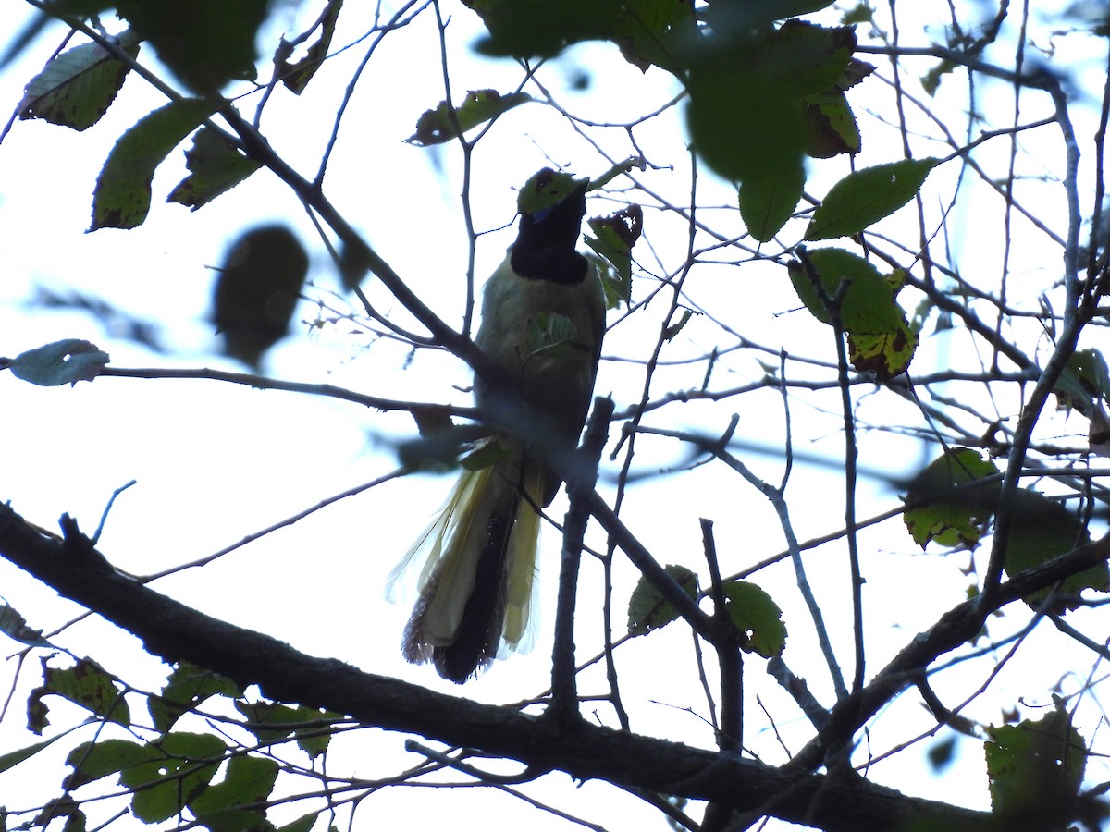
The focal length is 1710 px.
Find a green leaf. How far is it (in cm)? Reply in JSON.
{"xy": [762, 111], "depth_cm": 66.2}
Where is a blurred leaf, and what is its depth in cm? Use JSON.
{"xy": [259, 290], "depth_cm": 74.8}
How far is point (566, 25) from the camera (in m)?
0.668
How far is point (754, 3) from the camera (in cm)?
67.7
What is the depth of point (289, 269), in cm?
74.5
